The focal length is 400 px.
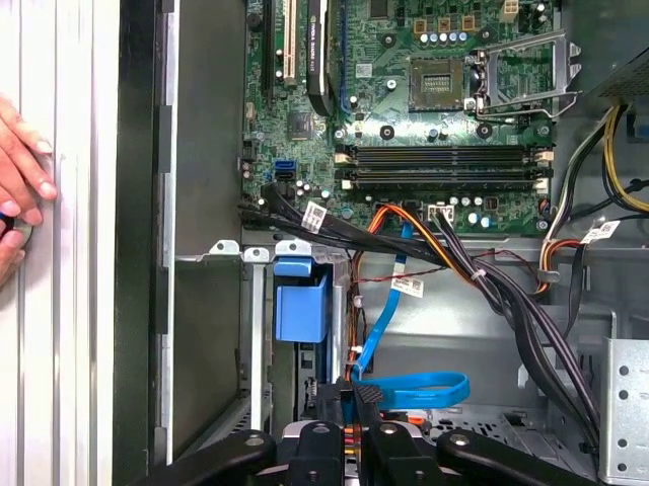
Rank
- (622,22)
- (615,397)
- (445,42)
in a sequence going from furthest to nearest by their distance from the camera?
1. (445,42)
2. (622,22)
3. (615,397)

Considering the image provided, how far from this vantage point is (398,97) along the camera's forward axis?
1.067 feet

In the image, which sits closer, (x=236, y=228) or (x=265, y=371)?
(x=265, y=371)

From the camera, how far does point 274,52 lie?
0.337m

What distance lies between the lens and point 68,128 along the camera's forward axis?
392 mm

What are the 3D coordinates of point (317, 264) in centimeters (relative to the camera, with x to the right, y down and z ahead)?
(-0.2, 0.8, 19.9)

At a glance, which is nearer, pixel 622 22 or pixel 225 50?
pixel 622 22

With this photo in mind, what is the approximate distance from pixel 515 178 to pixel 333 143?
145mm

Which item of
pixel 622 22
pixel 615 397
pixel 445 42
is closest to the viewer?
pixel 615 397

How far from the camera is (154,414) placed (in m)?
0.190

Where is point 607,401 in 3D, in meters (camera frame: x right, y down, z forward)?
(0.121, 0.065, 0.168)

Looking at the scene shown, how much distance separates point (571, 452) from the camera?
0.271 m

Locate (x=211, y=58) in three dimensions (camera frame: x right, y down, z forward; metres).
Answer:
(-0.075, -0.129, 0.269)

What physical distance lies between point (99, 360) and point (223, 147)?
24.9 cm

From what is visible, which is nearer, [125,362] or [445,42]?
[125,362]

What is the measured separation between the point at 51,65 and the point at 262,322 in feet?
1.244

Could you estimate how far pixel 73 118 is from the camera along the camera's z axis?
0.391 meters

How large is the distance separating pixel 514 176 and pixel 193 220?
0.234m

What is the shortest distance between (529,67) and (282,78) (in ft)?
0.644

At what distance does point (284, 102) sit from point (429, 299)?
20.6 cm

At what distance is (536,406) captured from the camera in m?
0.324

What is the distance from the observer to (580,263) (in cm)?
24.4

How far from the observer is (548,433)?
0.302 metres
